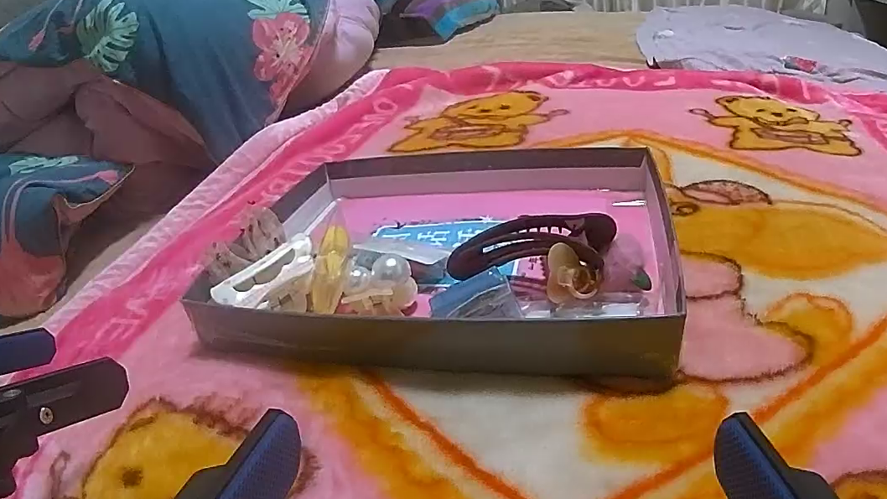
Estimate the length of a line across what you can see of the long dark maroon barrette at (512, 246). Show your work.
Actual size ≈ 9.7 cm
Endpoints: (455, 250), (613, 241)
Apparent size = √((613 − 455)² + (250 − 241)²) = 158 px
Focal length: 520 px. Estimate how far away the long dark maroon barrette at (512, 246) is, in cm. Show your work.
Distance = focal length × actual size / apparent size = 520 × 9.7 / 158 = 31.9 cm
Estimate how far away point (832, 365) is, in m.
0.236
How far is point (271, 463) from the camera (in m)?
0.093
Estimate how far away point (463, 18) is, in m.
1.361
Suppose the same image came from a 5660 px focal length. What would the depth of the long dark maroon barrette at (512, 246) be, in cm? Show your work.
Distance = focal length × actual size / apparent size = 5660 × 9.7 / 158 = 347.5 cm
